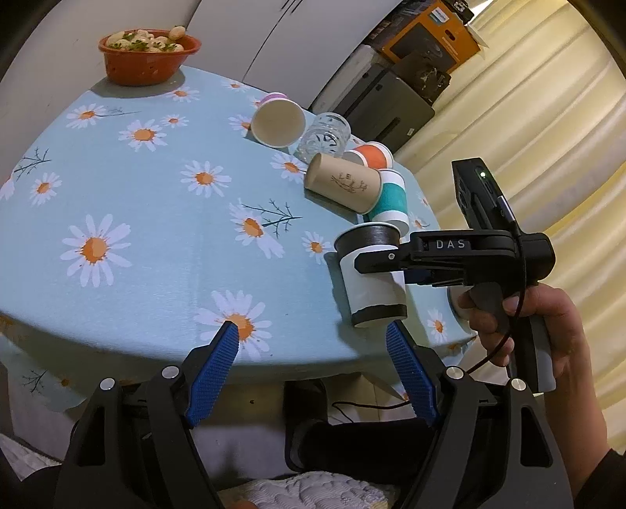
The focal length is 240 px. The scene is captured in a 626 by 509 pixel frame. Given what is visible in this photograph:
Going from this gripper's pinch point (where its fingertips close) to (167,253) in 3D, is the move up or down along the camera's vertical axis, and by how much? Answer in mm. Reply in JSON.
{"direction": "up", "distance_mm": 42}

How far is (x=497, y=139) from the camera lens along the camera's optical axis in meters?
0.79

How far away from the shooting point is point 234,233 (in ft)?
0.70

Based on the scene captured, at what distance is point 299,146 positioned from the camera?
0.33 meters

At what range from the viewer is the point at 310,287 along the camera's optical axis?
23.3cm

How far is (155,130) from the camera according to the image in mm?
212

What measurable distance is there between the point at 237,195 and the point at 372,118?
3.770ft

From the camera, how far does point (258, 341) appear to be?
6.97 inches

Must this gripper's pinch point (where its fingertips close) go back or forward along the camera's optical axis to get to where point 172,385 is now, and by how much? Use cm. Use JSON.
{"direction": "back", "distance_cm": 6.8}

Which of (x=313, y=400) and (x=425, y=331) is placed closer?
(x=425, y=331)

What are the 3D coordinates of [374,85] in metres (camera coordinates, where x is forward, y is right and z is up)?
(0.988, 0.314, 0.920)

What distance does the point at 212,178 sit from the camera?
22.9 cm

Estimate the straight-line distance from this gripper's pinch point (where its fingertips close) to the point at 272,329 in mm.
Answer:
71

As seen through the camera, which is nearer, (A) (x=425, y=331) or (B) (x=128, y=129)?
(B) (x=128, y=129)

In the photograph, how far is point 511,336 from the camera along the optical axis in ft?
0.47

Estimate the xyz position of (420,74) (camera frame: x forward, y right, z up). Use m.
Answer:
(0.878, 0.549, 0.964)

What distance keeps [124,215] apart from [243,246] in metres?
0.12

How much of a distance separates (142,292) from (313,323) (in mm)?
148

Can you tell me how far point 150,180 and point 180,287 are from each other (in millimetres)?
115

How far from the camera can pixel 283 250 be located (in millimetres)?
237

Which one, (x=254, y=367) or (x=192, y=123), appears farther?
(x=192, y=123)

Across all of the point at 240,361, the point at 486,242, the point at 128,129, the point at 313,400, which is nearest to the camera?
the point at 486,242

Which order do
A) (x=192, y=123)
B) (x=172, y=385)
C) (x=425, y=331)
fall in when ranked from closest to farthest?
(x=172, y=385) < (x=192, y=123) < (x=425, y=331)

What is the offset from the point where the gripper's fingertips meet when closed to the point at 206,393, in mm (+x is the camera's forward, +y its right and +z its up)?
(-58, -39, -14)

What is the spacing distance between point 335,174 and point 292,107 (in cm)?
11.3

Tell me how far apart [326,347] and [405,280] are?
0.12 metres

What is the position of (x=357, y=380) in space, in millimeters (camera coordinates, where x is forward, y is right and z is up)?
(710, 138, -383)
